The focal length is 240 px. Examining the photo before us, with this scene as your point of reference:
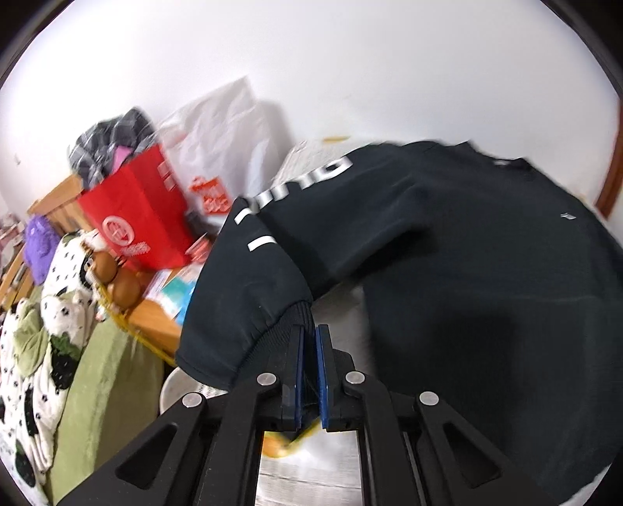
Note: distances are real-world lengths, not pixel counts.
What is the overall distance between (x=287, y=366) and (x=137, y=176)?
0.46 meters

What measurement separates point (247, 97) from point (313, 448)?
0.51 m

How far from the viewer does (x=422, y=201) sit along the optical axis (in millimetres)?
244

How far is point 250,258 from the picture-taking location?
0.610 feet

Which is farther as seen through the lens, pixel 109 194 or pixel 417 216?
pixel 109 194

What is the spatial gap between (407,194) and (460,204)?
9.4 centimetres

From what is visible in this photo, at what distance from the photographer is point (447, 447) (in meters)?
0.04

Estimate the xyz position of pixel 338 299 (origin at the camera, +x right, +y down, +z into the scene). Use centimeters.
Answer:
(2.8, 2.9, 21.7)

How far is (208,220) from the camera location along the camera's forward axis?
0.51 m

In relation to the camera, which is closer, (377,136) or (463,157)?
(463,157)

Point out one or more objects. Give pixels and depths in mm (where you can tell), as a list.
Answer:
- sleeve (273,241): 190 mm
- white patterned cover (312,471): 127 mm
- spotted cloth (58,273)
- black sweatshirt (467,273): 208 mm
- white plastic bag (226,129): 365 mm
- red paper bag (136,218): 394 mm

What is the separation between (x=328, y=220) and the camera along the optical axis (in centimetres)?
26.8

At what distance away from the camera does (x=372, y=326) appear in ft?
0.61

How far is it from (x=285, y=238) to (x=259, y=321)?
13.4 centimetres

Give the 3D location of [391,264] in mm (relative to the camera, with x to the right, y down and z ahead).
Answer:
(80, -2, 221)

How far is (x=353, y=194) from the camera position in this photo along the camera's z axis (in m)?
0.29

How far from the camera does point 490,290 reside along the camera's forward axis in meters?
0.19

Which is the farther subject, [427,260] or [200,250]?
[200,250]
